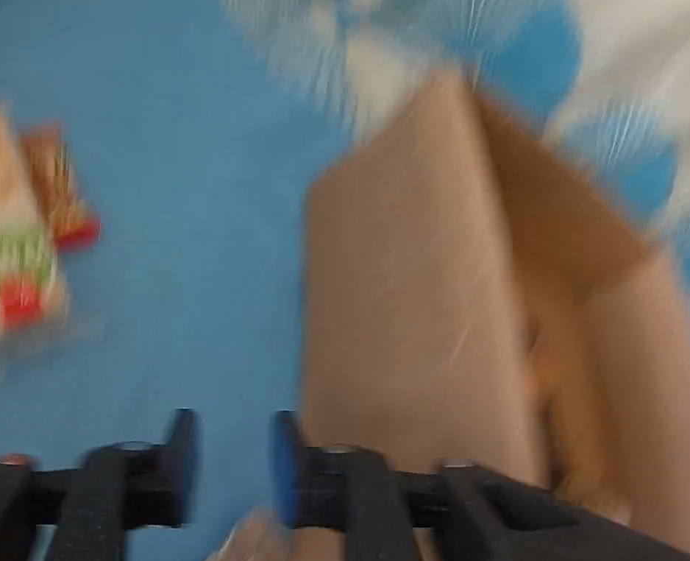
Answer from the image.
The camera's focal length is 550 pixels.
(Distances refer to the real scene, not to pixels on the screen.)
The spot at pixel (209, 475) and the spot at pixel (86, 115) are 19.6 cm apart.
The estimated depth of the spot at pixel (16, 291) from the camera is 17.5 cm.
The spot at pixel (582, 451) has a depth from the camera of 37.3 cm.
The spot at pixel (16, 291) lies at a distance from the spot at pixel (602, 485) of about 40.8 cm.
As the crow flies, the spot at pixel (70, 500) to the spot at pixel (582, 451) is 38.6 cm.
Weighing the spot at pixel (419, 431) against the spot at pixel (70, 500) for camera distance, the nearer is the spot at pixel (70, 500).
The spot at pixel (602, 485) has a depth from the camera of 37.1 cm.
